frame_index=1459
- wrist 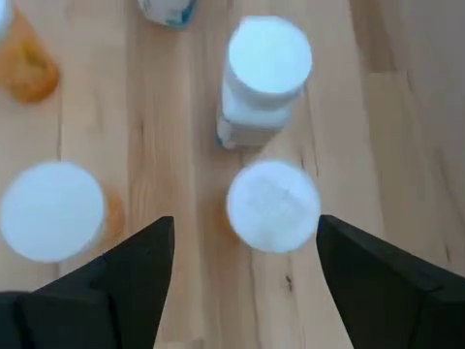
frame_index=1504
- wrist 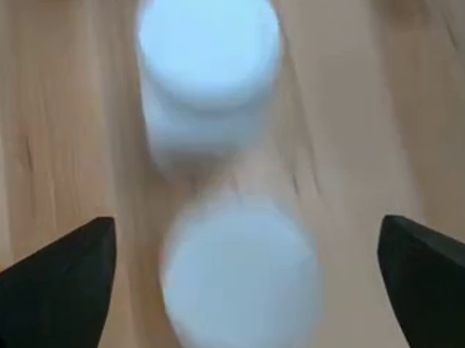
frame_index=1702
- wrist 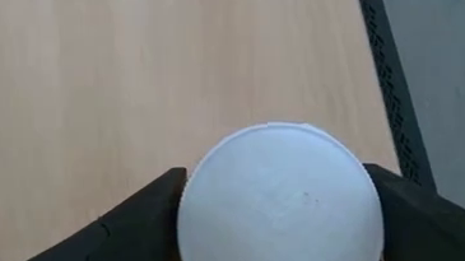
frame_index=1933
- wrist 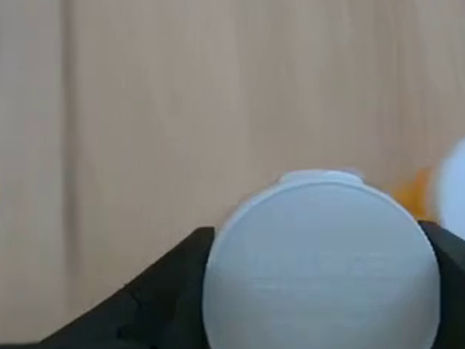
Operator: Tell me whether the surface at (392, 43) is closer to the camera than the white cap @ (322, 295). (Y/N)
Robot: N.
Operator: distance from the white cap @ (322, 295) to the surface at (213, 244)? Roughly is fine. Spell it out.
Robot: Two centimetres.
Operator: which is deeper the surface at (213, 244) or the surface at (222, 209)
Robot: The surface at (222, 209).
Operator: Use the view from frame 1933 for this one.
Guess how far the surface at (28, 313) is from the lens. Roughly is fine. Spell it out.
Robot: Twenty-nine centimetres.
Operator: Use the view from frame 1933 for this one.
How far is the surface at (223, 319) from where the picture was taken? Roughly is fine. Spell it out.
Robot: Nine centimetres.
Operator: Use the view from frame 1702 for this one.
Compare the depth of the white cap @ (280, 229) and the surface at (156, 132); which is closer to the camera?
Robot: The white cap @ (280, 229).
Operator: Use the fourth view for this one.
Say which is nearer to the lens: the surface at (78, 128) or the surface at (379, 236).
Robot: The surface at (379, 236).
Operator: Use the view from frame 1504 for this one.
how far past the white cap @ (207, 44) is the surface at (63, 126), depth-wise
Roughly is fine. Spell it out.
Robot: Seven centimetres.
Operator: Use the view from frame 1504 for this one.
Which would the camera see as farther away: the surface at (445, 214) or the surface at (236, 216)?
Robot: The surface at (445, 214).
